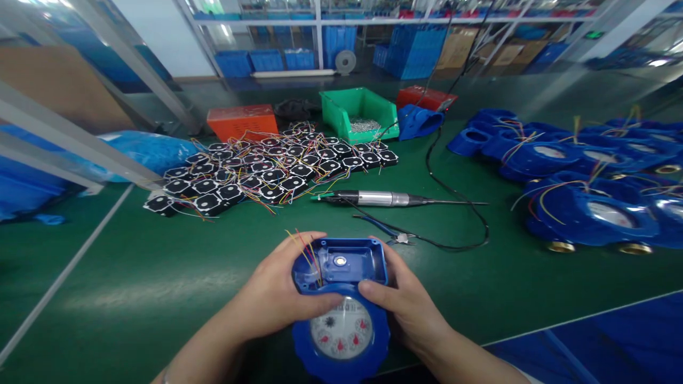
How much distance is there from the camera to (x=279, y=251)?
0.584 feet

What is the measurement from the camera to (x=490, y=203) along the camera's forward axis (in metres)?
0.352

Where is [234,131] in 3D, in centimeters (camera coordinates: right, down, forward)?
(-26.4, -21.6, 44.9)

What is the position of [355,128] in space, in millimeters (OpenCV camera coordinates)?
(63, -248, 495)

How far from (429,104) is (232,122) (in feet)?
1.888

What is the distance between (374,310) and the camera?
155 millimetres

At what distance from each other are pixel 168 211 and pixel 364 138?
493 mm

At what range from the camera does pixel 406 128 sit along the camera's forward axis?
1.595 feet

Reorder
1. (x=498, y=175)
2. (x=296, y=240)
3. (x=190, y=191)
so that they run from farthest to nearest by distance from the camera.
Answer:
1. (x=498, y=175)
2. (x=190, y=191)
3. (x=296, y=240)

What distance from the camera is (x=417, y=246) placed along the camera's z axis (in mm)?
291

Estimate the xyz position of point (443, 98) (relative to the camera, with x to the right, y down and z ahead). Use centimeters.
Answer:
(33.7, -38.2, 51.7)

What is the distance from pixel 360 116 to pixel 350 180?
392 millimetres

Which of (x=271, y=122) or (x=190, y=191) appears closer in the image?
(x=190, y=191)

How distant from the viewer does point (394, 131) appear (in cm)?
47.6

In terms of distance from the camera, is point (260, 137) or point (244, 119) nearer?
point (244, 119)

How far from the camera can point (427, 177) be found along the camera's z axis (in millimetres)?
410

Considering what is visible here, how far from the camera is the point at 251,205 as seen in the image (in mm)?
346

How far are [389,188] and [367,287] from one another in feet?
0.924

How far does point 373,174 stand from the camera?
0.418 meters

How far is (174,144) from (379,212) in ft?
1.723

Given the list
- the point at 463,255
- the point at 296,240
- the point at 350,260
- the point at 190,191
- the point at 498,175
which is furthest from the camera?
the point at 498,175

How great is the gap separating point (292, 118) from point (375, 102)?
0.975 ft
